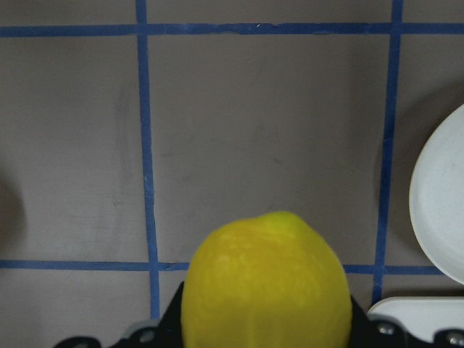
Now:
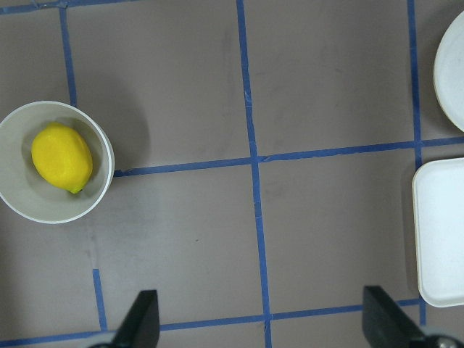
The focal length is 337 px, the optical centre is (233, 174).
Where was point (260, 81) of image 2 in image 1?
[167, 165]
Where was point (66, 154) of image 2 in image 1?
out of view
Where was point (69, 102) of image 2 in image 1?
out of view
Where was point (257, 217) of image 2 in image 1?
hidden
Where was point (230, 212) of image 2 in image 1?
[120, 327]
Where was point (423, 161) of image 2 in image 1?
[383, 292]
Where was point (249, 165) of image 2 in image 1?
[147, 272]
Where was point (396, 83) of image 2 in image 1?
[358, 185]
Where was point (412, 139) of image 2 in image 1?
[372, 263]
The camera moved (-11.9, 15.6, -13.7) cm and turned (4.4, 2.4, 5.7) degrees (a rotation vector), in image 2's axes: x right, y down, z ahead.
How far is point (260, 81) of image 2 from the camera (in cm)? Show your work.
In image 1: (167, 165)
Lens distortion: small
Corrected for the turn = (167, 165) rotated by (-4.4, -2.4, -5.7) degrees = (153, 198)
Shift in y = 198 - 81 = 117 px
Pixels from centre = 198 - 174 = 24 px
Depth = (focal length * move down - pixels from centre * move ahead) / shift = (337 * 15.6 - 24 * (-13.7)) / 117 = (5257.2 - (-328.8)) / 117 = 5586 / 117 = 47.7 cm
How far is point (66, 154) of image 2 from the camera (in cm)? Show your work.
In image 1: out of view, so can't triangulate
Estimated depth ≈ 42.5 cm
